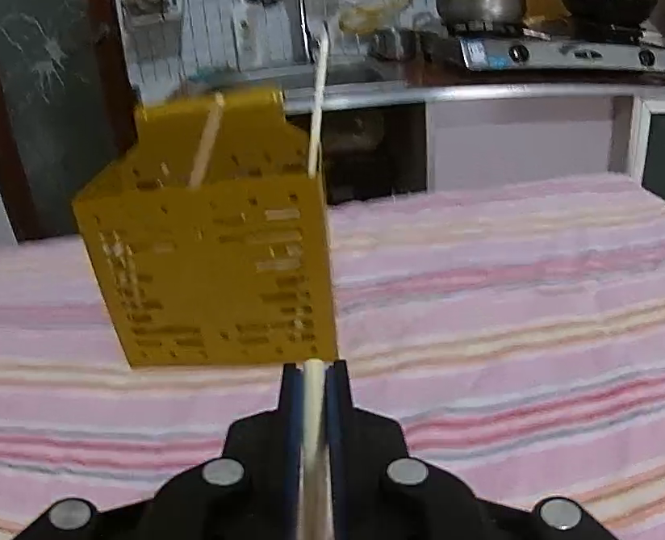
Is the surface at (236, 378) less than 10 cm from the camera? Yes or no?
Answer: No.
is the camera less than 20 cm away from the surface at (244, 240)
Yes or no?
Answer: No.
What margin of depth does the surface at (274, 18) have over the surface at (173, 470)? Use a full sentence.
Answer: Compared with the surface at (173, 470), the surface at (274, 18) is farther from the lens by 109 cm.
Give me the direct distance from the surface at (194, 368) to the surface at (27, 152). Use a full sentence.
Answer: The surface at (194, 368) and the surface at (27, 152) are 166 cm apart.
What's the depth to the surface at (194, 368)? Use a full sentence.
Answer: The estimated depth of the surface at (194, 368) from the camera is 33 cm.
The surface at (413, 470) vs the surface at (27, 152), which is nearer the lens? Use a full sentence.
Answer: Checking the surface at (413, 470) against the surface at (27, 152), the one with less depth is the surface at (413, 470).
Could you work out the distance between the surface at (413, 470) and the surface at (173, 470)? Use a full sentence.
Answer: The vector from the surface at (413, 470) to the surface at (173, 470) has a length of 22 cm.
